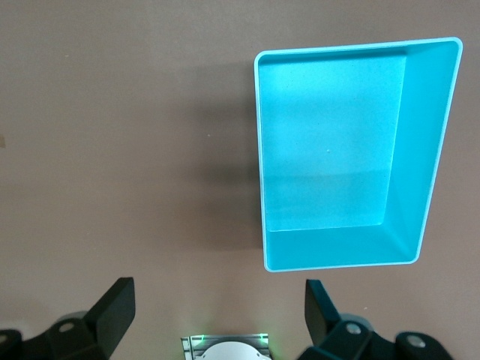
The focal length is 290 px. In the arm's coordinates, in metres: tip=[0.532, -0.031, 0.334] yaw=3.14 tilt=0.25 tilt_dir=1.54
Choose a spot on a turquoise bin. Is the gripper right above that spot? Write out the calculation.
Turquoise bin: pixel (352, 116)
Where the gripper would land: (233, 143)
Offset right in the image ≈ 0.190 m
Offset up in the image ≈ 0.043 m
Image right, in the arm's axes = (cos(yaw), sin(yaw)) = (cos(3.14), sin(3.14)) = (-1.000, 0.002)
Image up, in the arm's axes = (-sin(yaw), cos(yaw)) = (-0.002, -1.000)
Move = offset right · image right + offset up · image up = 0.190 · (-1.000, 0.002) + 0.043 · (-0.002, -1.000) = (-0.190, -0.043) m
New position = tip + move = (0.532, -0.031) + (-0.190, -0.043) = (0.342, -0.074) m
Distance to move = √((-0.190)² + (-0.043)²) = 0.195 m
Lined up (within 0.02 m)? 0.195 ≥ 0.02, so no
